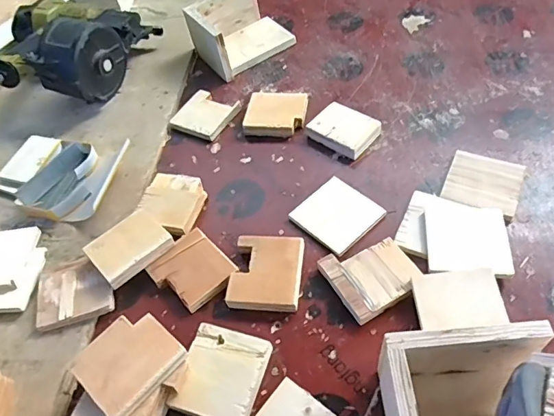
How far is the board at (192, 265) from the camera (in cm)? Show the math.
Opposite edges: (158, 287), (211, 240)
Actual size ≈ 8.8 cm
Apparent size = √((211 - 158)² + (287 - 240)²) = 71 px
Focal length ≈ 470 px
Depth = focal length · actual size / apparent size = 470 · 8.8 / 71 = 58.3 cm
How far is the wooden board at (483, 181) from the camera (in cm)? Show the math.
Opposite edges: (448, 170), (519, 194)
Actual size ≈ 9.9 cm
Apparent size = √((519 - 448)² + (194 - 170)²) = 75 px
Depth = focal length · actual size / apparent size = 470 · 9.9 / 75 = 62.0 cm
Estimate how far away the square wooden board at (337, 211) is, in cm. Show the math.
Opposite edges: (311, 194), (365, 234)
Actual size ≈ 8.8 cm
Apparent size = √((365 - 311)² + (234 - 194)²) = 67 px
Depth = focal length · actual size / apparent size = 470 · 8.8 / 67 = 61.7 cm
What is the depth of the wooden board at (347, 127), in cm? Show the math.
Opposite edges: (316, 115), (372, 143)
Actual size ≈ 9.4 cm
Apparent size = √((372 - 316)² + (143 - 115)²) = 63 px
Depth = focal length · actual size / apparent size = 470 · 9.4 / 63 = 70.1 cm
